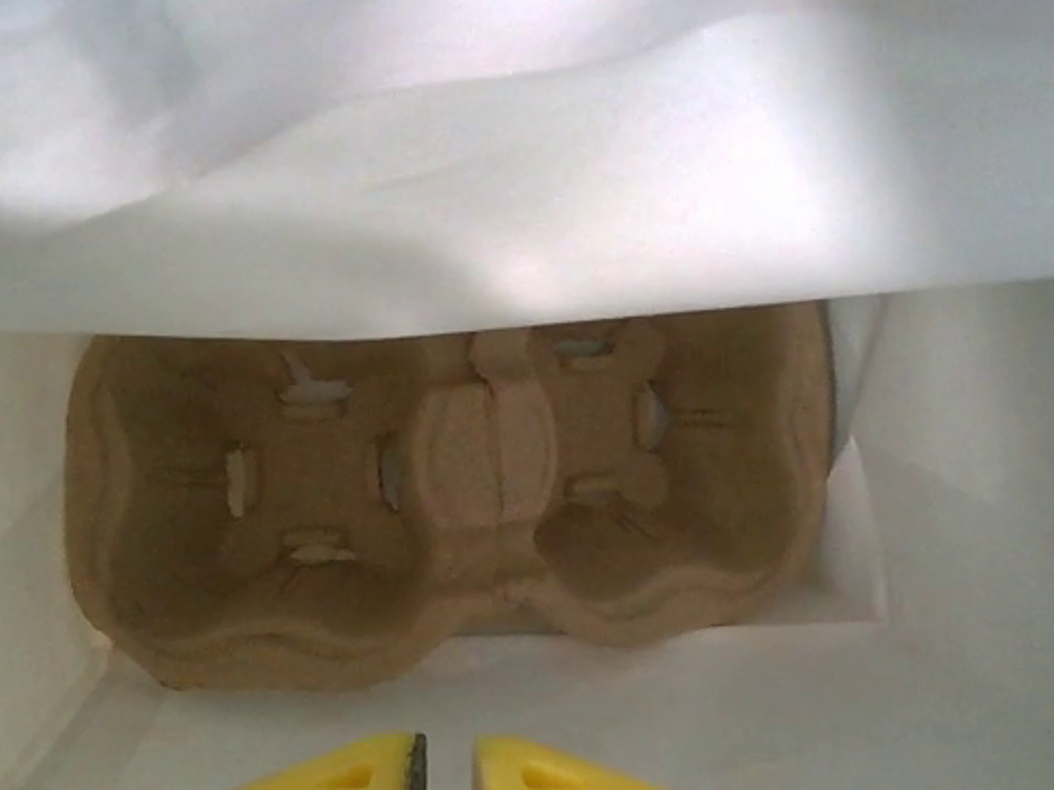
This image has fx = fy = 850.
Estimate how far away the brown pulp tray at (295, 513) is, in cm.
24.7
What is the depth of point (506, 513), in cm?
22.1
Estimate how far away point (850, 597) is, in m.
0.281
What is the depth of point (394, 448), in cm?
25.7
